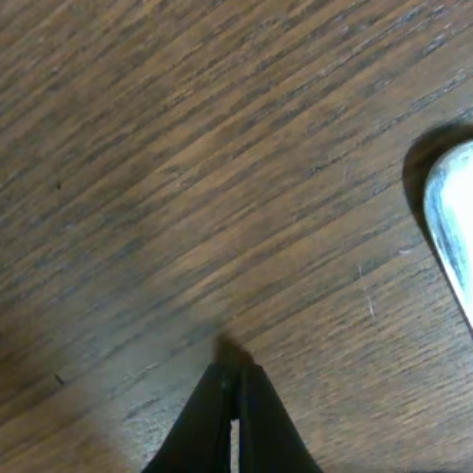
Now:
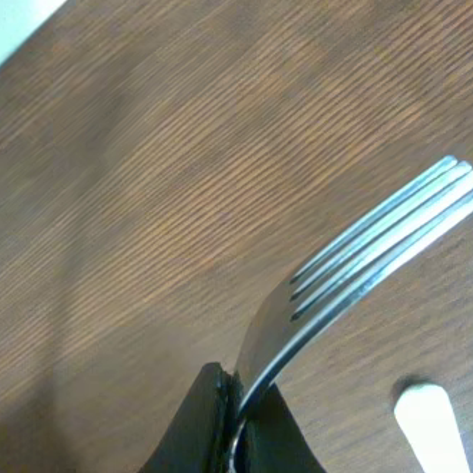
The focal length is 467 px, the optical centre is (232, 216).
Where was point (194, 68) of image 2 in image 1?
out of view
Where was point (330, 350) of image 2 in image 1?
[251, 81]
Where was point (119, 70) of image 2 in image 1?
out of view
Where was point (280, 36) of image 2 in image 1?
out of view
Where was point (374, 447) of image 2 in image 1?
[353, 308]
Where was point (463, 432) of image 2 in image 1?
out of view
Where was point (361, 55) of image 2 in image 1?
out of view
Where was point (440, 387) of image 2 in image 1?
out of view
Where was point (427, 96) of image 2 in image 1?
out of view
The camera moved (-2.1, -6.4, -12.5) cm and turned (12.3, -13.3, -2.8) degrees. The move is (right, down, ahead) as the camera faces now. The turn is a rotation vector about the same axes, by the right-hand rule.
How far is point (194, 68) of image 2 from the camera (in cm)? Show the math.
Match in image 1: out of view, so can't triangulate
Depth by eye ≈ 21.0 cm
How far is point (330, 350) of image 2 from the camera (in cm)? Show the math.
Match in image 1: (251, 81)
Lens distortion: small
With the camera's turn undone = (251, 81) rotated by (-12.3, 13.3, 2.8) degrees = (364, 186)
Shift in y = 186 − 350 = -164 px
Pixels from centre = 186 − 216 = -30 px
Depth = (focal length × move down − pixels from centre × move ahead) / shift = (467 × (-6.4) − (-30) × (-12.5)) / (-164) = (-2988.8 − 375) / (-164) = -3363.8 / (-164) = 20.5 cm
